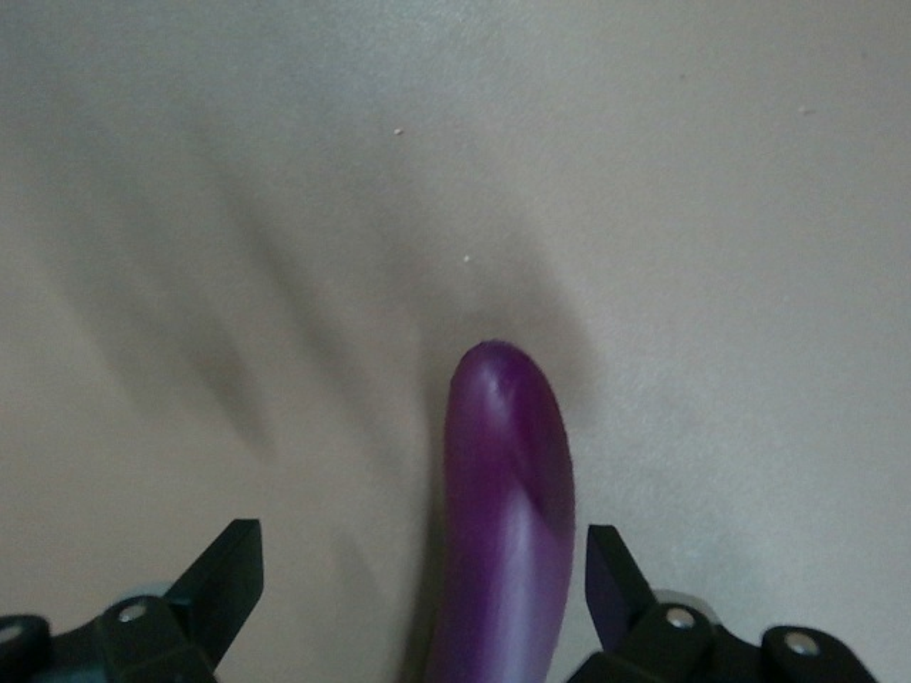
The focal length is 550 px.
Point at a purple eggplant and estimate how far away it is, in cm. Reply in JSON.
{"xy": [507, 468], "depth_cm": 14.8}
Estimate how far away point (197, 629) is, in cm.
11.4
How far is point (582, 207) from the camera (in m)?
0.168
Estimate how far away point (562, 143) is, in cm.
16.4
